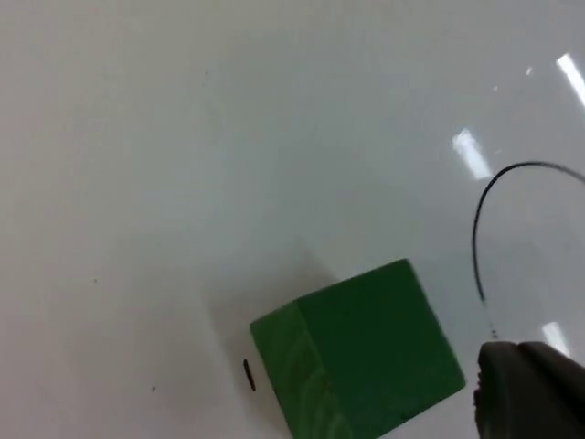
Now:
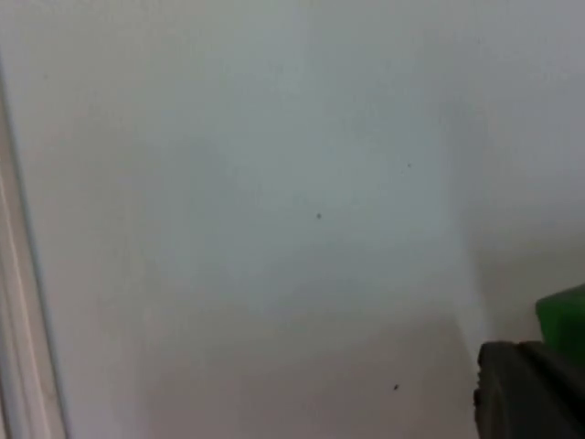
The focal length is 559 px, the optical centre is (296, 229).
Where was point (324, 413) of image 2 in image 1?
[113, 402]
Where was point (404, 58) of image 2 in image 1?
[168, 171]
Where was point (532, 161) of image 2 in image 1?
[257, 231]
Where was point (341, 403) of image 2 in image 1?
[125, 395]
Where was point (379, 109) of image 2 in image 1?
[151, 204]
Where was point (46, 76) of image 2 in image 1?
out of view
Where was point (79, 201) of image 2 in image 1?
out of view
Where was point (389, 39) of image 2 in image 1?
[157, 161]
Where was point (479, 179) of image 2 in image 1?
[221, 244]
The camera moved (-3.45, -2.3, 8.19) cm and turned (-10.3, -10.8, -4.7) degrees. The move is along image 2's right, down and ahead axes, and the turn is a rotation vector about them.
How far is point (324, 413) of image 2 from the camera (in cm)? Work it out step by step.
Same point in image 1: (113, 402)
Lens distortion: small
Without the rotation = (113, 402) rotated by (10.3, 10.8, 4.7) degrees = (220, 281)
Disparity in y = 281 - 413 = -132 px
Pixels from centre = 281 - 229 = 52 px
Depth = (focal length * move down - pixels from centre * move ahead) / disparity = (559 * (-2.3) - 52 * 8.19) / (-132) = (-1285.7 - 425.88) / (-132) = -1711.58 / (-132) = 13.0 cm
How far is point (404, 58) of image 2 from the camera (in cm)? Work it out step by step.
Same point in image 1: (168, 171)
Lens distortion: small
Without the rotation = (168, 171) rotated by (10.3, 10.8, 4.7) degrees = (282, 63)
Disparity in x = 282 - 404 = -122 px
Pixels from centre = 282 - 296 = -14 px
Depth = (focal length * move right - pixels from centre * move ahead) / disparity = (559 * (-3.45) - (-14) * 8.19) / (-122) = (-1928.55 - (-114.66)) / (-122) = -1813.89 / (-122) = 14.9 cm
